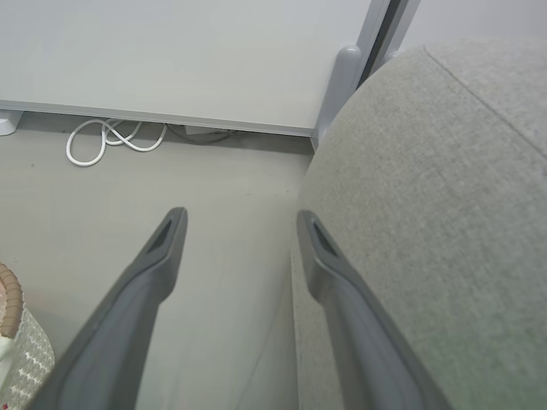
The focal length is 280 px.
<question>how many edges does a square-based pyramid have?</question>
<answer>A square-based pyramid has eight edges.</answer>
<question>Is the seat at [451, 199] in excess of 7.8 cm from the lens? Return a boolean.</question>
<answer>true</answer>
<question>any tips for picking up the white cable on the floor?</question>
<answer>Pinch it gently by one of its loops and lift slowly in case it's still plugged in or snagged.</answer>
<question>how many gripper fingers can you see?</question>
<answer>There are two gripper fingers in view.</answer>
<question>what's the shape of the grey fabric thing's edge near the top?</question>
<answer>It's rounded, curving smoothly like a padded corner.</answer>
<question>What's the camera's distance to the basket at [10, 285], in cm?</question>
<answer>~20.1 cm</answer>
